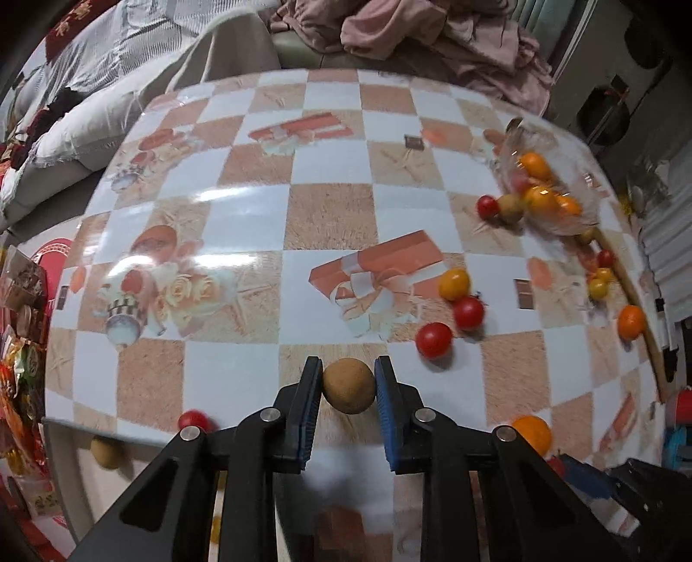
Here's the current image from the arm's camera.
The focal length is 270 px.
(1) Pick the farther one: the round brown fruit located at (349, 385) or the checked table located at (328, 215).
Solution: checked table
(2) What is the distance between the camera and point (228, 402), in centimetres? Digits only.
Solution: 14.1
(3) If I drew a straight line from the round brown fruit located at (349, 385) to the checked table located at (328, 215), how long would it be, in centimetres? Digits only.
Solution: 12.8
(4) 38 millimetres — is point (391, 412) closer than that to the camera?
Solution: No
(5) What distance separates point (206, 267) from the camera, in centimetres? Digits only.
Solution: 16.9
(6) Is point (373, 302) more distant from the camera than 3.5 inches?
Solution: Yes
